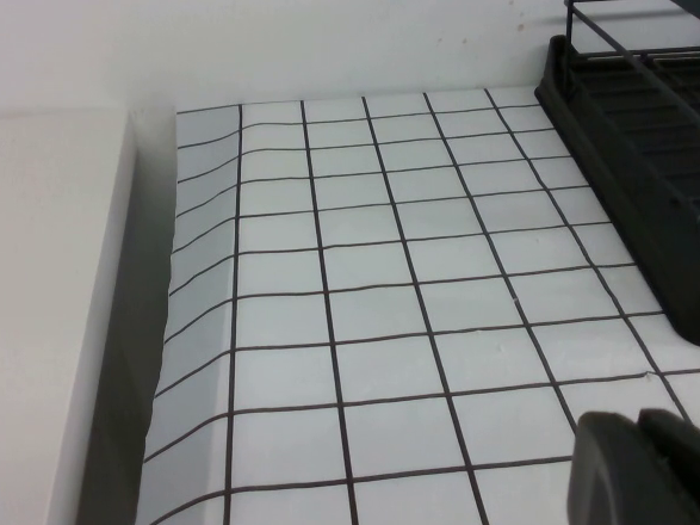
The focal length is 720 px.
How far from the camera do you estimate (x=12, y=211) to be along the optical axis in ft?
1.520

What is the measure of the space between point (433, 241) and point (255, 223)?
11.1cm

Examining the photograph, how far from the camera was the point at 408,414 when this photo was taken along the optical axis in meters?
0.331

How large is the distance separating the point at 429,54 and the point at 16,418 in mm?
398

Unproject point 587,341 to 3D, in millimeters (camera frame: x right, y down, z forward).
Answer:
(119, 40, 366)

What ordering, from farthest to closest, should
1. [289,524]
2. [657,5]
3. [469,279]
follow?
[657,5], [469,279], [289,524]

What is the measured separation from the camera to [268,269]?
0.416 meters

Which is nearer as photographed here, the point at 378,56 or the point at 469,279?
the point at 469,279

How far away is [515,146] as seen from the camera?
1.731ft

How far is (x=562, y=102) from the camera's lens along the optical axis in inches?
21.16

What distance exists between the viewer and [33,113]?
0.564 meters

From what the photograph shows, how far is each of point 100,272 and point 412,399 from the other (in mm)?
198

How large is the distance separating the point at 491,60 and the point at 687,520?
54.1cm

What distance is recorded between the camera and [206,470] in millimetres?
308

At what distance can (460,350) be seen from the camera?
363mm

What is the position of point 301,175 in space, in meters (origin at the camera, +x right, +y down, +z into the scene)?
(-0.034, -0.059, 0.499)

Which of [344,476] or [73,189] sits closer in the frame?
[344,476]

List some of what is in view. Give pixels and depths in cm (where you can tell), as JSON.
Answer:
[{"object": "rack", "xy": [648, 142]}, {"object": "gridded table", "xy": [361, 345], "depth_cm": 36.6}, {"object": "white block", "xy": [39, 321], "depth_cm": 38.0}]
